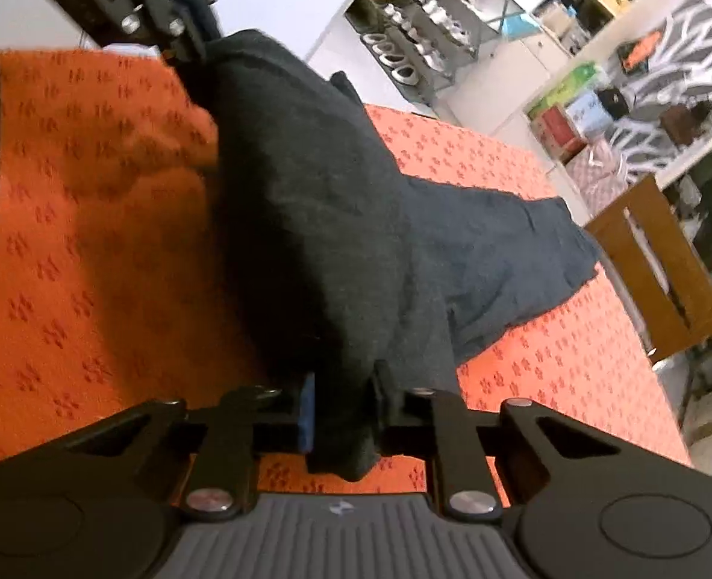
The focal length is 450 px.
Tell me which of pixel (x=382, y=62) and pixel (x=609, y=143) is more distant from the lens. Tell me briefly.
Pixel (x=382, y=62).
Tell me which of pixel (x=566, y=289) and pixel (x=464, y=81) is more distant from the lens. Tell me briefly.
Pixel (x=464, y=81).
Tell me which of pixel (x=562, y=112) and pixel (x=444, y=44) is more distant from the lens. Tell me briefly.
Pixel (x=444, y=44).
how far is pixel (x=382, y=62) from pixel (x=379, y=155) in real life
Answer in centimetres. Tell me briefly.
Straight line: 269 cm.
